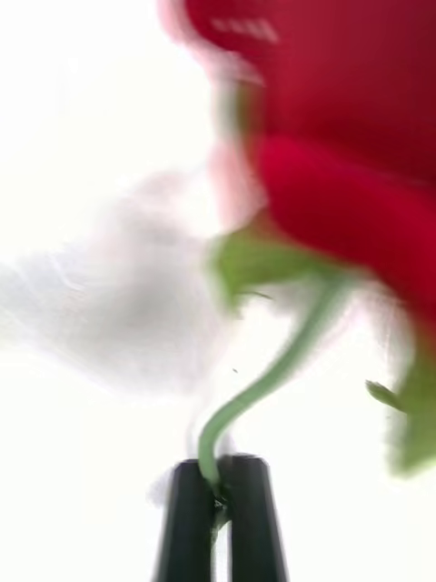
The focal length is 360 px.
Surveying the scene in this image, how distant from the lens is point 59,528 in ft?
0.356

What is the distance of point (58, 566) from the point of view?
11.1cm

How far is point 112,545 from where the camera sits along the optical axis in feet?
0.358

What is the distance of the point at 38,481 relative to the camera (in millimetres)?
104

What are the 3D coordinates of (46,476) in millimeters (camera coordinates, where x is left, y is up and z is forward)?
(49, -54, 104)

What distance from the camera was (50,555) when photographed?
0.362 feet

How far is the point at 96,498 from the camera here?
10.6cm

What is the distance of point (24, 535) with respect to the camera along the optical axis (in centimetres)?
10.8

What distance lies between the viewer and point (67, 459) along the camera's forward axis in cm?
10.2

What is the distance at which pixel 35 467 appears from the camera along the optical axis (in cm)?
10.3
